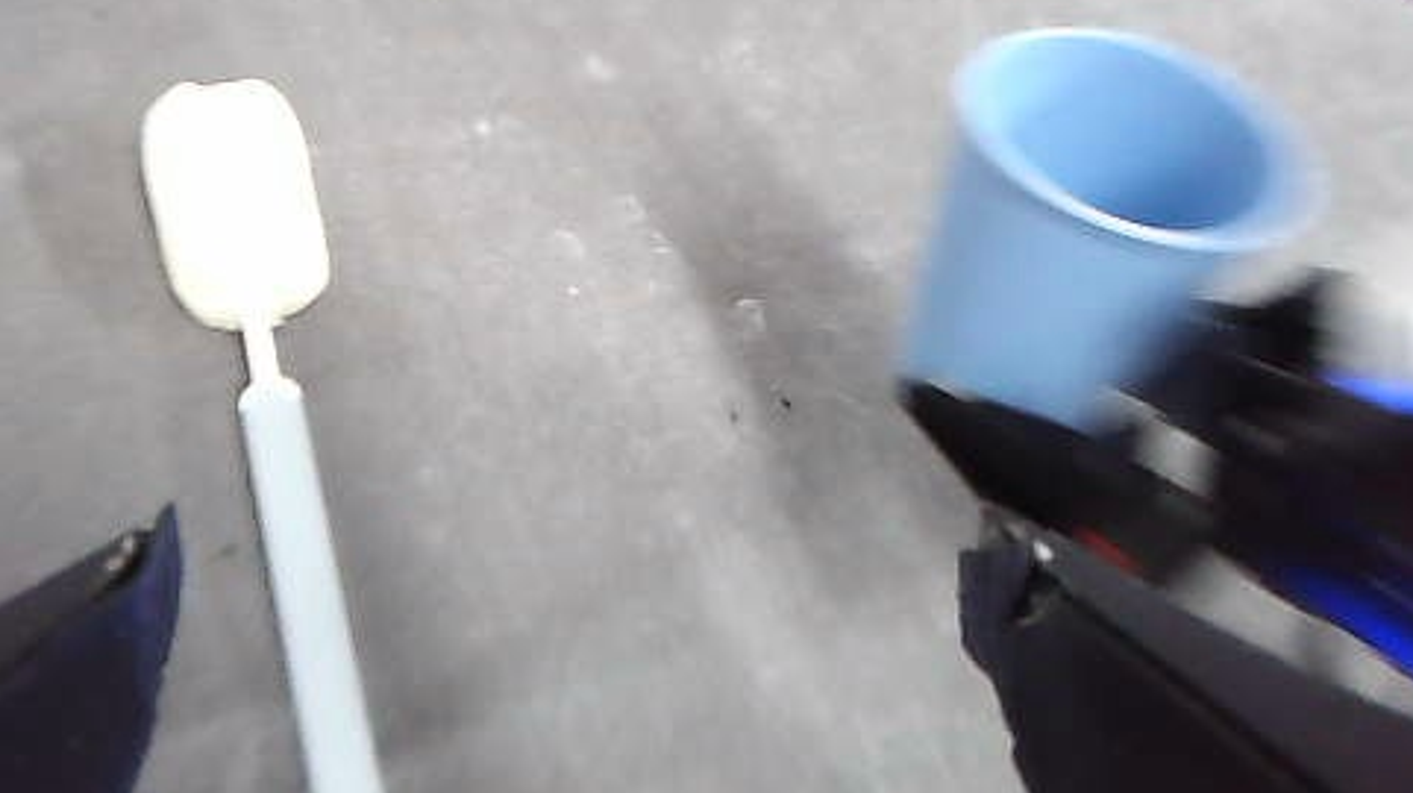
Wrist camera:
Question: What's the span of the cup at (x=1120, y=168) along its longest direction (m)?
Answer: approx. 0.112 m

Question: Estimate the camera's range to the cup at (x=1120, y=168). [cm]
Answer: approx. 39.8 cm

